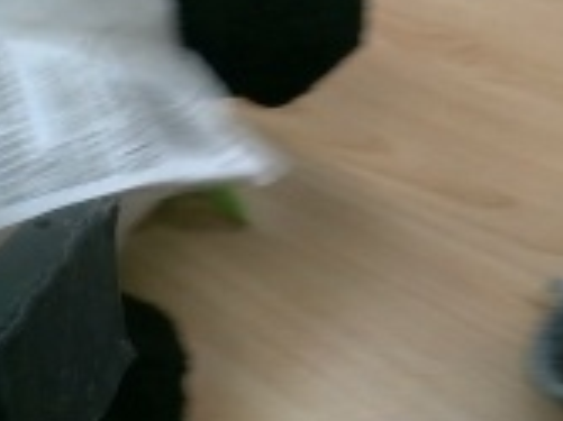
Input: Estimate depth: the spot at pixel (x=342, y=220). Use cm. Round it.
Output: 24 cm.
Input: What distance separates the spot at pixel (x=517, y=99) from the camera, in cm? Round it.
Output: 26 cm.
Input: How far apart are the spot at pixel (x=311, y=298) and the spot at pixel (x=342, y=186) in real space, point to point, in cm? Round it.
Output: 4 cm.
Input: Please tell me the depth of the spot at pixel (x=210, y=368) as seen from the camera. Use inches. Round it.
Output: 8 in.
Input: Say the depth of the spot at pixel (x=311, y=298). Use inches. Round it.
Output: 9 in.
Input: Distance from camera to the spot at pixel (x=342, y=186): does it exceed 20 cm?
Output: Yes.
